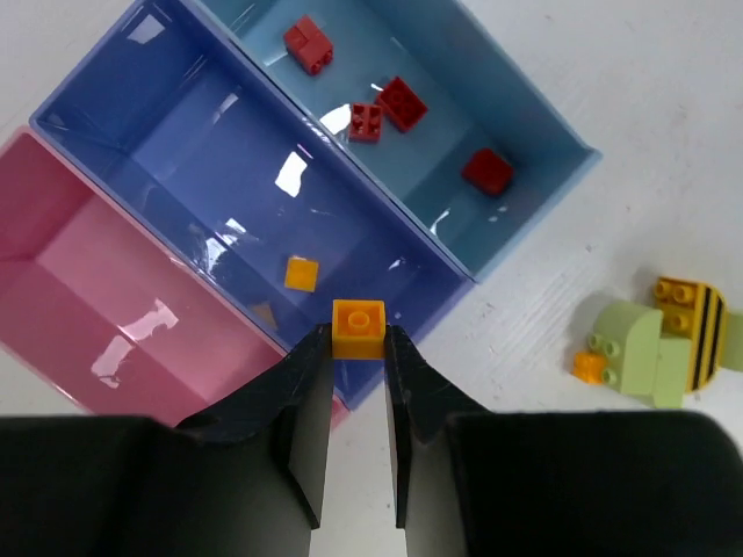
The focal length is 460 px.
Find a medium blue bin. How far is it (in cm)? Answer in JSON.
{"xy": [166, 116], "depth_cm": 23.2}
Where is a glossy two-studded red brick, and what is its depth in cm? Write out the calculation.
Position in the image: (365, 128)
Endpoints: (364, 140), (368, 104)
Span in the image = √((368 - 364)² + (140 - 104)²) = 36 px
Physical span ≈ 1.7 cm
Distance = focal length · physical span / span in the image = 460 · 1.7 / 36 = 21.7 cm
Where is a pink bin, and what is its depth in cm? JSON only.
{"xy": [105, 312], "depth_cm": 24.3}
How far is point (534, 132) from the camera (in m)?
0.206
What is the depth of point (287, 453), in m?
0.084
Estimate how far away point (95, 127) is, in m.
0.198
